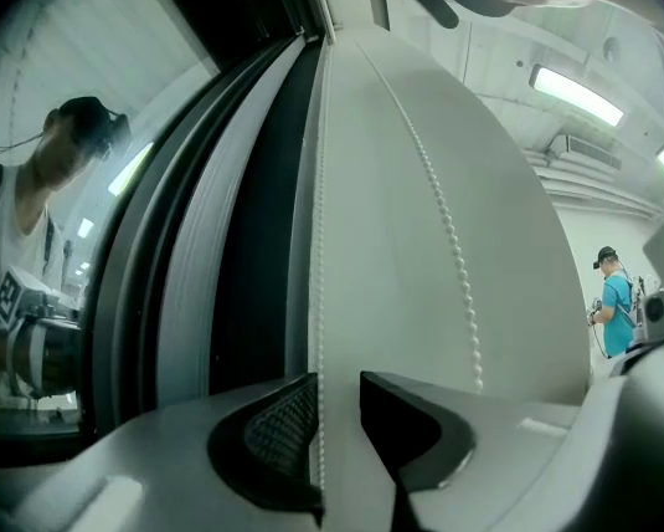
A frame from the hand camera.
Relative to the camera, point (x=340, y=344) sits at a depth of 11.7 cm.
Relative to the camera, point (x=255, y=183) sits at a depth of 13.4 cm.
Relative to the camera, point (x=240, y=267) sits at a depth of 11.2 cm.
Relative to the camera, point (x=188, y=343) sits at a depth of 8.4 cm.
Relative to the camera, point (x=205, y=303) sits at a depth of 9.1 cm.
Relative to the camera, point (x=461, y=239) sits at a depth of 14.1 cm.
